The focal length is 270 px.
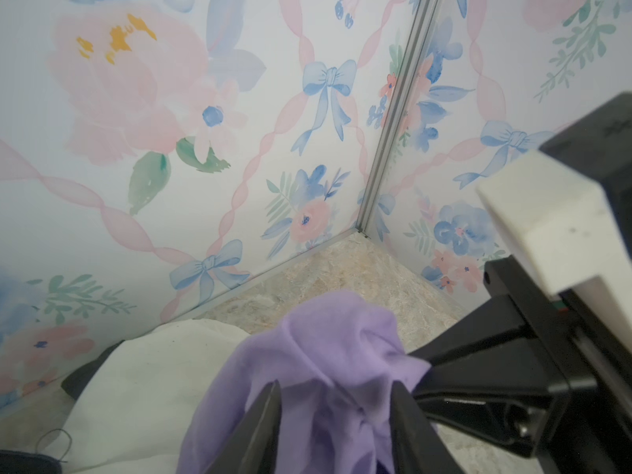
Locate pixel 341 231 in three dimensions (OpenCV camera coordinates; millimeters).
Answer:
(85, -15, 841)

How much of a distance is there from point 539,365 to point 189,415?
0.388 metres

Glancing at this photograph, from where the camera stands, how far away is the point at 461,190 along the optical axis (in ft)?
2.088

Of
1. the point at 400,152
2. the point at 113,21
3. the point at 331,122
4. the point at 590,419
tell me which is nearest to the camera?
the point at 590,419

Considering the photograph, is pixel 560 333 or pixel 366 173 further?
pixel 366 173

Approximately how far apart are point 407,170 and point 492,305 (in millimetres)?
662

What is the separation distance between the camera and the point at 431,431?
0.218ft

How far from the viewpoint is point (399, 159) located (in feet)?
2.422

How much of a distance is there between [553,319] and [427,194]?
649mm

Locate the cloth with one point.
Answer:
(330,361)

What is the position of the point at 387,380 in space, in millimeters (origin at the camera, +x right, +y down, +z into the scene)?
(30, 55, 106)

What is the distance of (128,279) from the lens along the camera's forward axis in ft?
1.418

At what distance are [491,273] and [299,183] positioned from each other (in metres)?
0.494

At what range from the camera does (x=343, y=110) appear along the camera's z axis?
1.904ft

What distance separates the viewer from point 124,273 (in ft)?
1.392

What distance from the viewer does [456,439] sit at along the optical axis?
0.419m

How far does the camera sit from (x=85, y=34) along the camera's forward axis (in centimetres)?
28.2

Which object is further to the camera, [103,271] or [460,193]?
[460,193]
